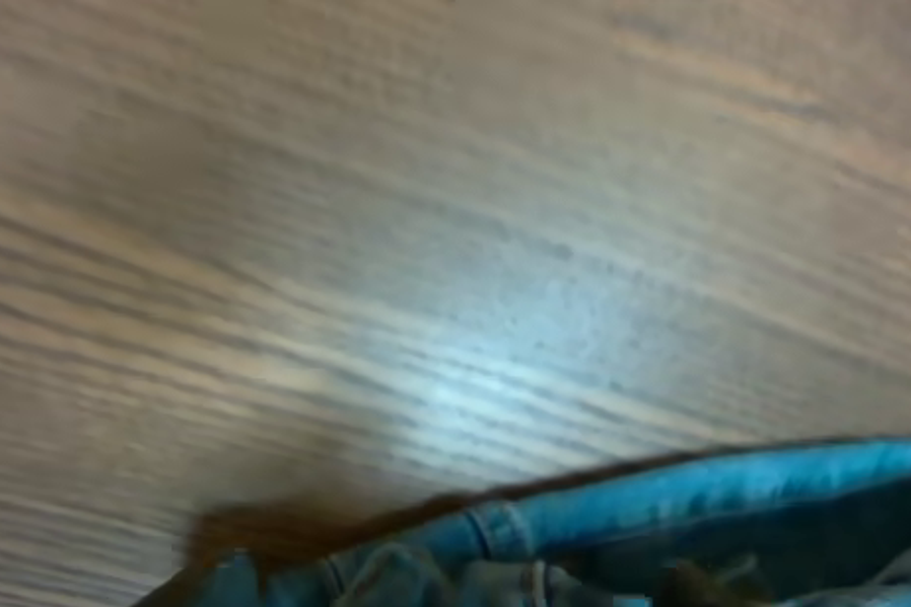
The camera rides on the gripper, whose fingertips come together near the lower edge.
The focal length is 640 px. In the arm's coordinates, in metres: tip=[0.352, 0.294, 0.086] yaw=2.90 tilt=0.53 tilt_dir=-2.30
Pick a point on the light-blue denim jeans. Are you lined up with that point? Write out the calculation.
Light-blue denim jeans: at (904, 542)
Spot straight below the gripper: (369, 473)
Gap right in the picture ≈ 0.199 m
Gap up in the picture ≈ -0.033 m
Picture right, in the arm's axes = (cos(yaw), sin(yaw)) = (cos(2.90), sin(2.90)) = (-0.971, 0.239)
Picture up, in the arm's axes = (-sin(yaw), cos(yaw)) = (-0.239, -0.971)
Move = gap right × picture right + gap up × picture up = 0.199 × (-0.971, 0.239) + (-0.033) × (-0.239, -0.971) = (-0.185, 0.080) m
Goal = tip + move = (0.352, 0.294) + (-0.185, 0.080) = (0.167, 0.374) m
Length of the move = √((-0.185)² + 0.080²) = 0.202 m
Lined up (within 0.02 m)? 0.202 ≥ 0.02, so no
